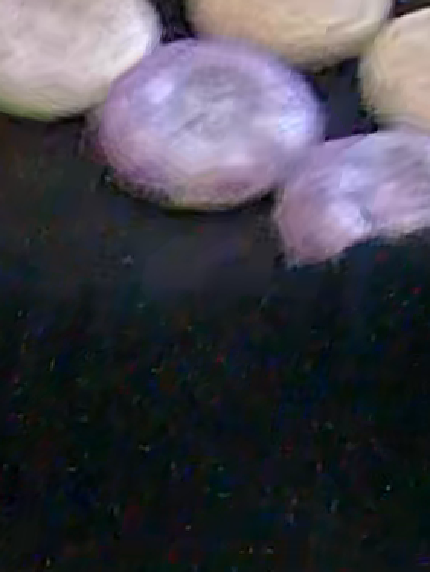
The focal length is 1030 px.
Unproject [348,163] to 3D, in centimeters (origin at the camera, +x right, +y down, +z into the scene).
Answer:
(6.5, -5.9, 50.5)

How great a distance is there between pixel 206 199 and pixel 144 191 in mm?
31

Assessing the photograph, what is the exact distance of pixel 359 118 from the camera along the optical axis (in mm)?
530

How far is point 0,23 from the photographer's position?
0.566 metres

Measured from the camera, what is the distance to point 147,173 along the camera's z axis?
510 millimetres

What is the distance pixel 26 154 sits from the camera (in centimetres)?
53.5

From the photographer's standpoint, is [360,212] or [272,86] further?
[272,86]

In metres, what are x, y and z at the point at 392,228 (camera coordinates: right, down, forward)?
(0.083, -0.027, 0.482)

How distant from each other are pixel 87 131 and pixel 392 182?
0.160 meters

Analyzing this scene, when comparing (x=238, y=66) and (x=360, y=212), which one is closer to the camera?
(x=360, y=212)

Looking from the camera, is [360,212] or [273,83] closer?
[360,212]

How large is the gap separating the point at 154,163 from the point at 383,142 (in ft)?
0.373

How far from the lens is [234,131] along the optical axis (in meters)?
0.516

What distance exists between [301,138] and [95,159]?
0.341 ft

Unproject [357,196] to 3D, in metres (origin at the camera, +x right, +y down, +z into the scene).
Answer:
(0.068, -0.043, 0.494)

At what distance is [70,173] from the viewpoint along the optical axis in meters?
0.524

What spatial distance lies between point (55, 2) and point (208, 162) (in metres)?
0.147

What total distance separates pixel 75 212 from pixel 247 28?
0.185 meters

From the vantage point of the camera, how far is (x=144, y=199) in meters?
0.507

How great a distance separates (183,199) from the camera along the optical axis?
0.505 m

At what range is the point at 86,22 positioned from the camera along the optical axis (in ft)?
1.882
